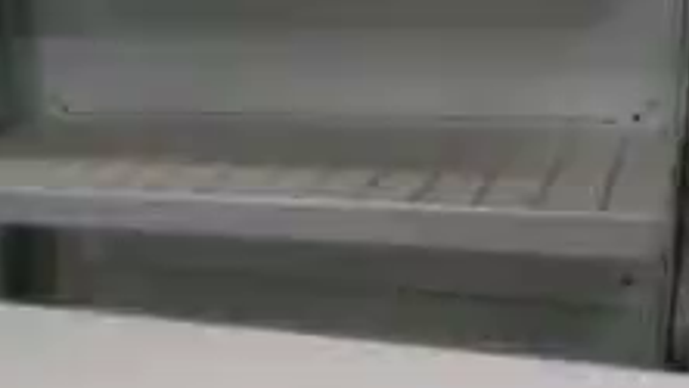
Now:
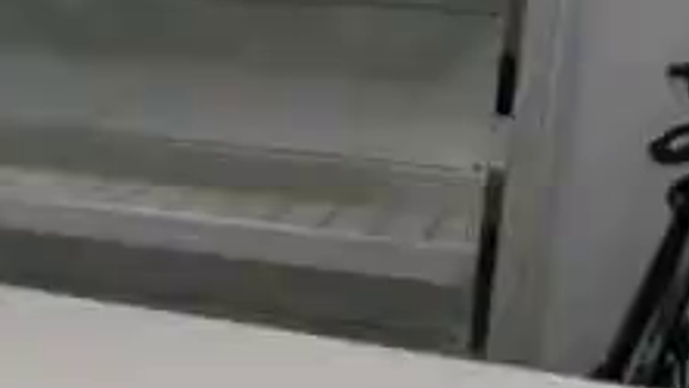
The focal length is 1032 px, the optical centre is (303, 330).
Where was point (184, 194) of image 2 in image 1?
[316, 176]
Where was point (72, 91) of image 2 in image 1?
[182, 73]
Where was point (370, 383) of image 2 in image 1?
out of view
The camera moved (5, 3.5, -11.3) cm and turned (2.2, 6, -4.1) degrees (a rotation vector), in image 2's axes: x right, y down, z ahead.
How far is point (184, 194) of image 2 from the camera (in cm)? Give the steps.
In image 1: (316, 176)
Lens distortion: small
Corrected for the turn = (316, 176) rotated by (-2.2, -6, 4.1) degrees = (218, 213)
Shift in x = 218 - 184 = 34 px
Pixels from centre = 218 - 303 = -85 px
Depth = (focal length × move right - pixels from centre × move ahead) / shift = (1032 × 5 - (-85) × (-11.3)) / 34 = (5160 - 960.5) / 34 = 4199.5 / 34 = 123.5 cm
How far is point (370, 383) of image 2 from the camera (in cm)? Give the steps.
In image 1: out of view, so can't triangulate
Estimated depth ≈ 54.6 cm
